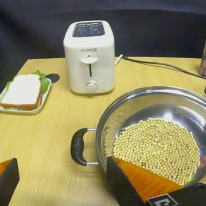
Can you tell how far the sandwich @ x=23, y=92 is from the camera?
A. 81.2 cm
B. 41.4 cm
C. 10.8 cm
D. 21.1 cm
B

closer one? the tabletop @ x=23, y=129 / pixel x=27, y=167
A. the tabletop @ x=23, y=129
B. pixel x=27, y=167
B

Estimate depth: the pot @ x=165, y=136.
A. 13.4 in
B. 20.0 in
A

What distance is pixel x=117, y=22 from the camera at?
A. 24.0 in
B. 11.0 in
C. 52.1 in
A

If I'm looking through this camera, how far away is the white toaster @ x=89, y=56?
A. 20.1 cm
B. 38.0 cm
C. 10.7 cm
B

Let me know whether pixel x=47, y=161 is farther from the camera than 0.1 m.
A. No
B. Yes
B

